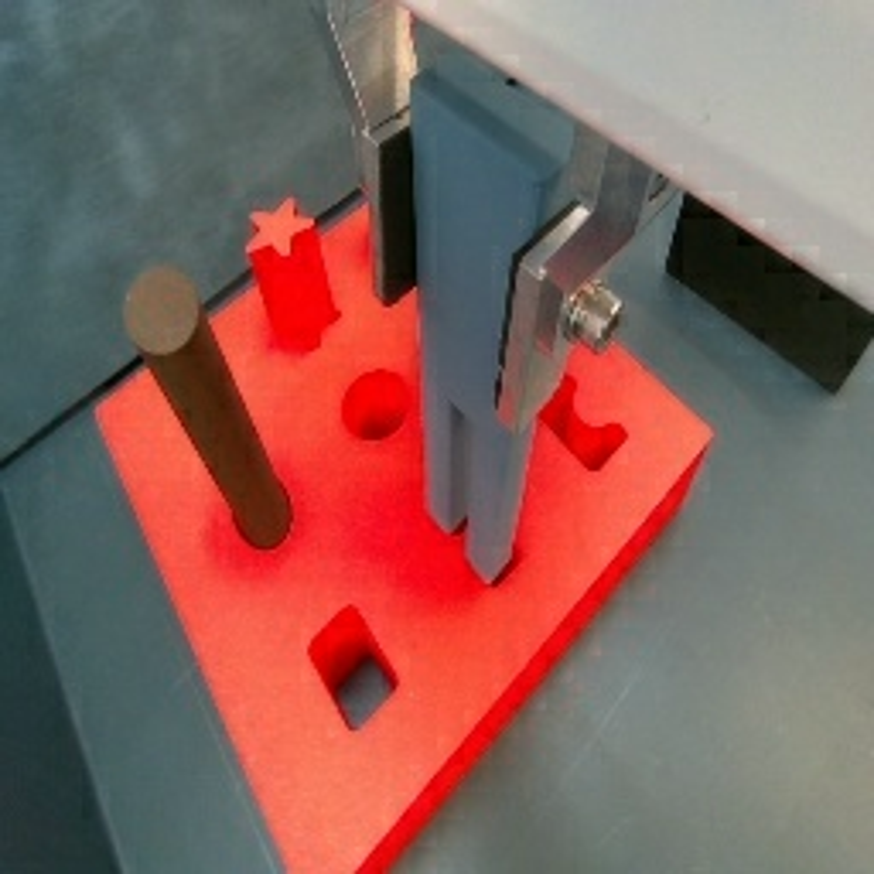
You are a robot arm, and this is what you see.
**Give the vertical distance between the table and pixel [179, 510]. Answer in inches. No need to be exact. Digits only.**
2

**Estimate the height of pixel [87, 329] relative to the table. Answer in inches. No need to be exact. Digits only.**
1

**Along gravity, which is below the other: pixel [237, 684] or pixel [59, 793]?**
pixel [59, 793]

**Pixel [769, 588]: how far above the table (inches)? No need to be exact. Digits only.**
0

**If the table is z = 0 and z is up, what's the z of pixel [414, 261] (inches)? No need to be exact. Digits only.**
6

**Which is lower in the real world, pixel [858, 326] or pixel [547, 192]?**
pixel [858, 326]

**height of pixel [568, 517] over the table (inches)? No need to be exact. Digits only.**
2

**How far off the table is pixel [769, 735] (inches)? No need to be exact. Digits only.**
0

